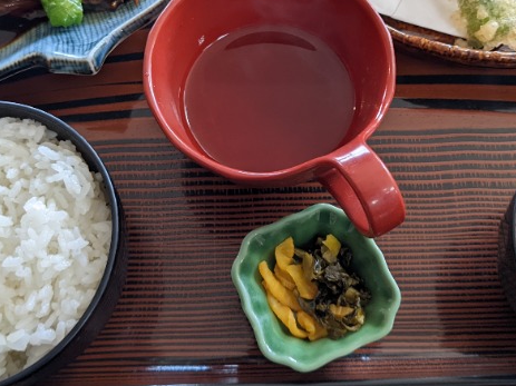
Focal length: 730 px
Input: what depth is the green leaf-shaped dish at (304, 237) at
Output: about 0.306 metres
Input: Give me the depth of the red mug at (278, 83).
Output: about 0.326 metres
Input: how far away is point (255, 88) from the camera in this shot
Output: about 0.326 metres
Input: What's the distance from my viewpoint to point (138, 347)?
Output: about 0.308 metres
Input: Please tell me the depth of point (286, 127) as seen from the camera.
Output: about 0.316 metres
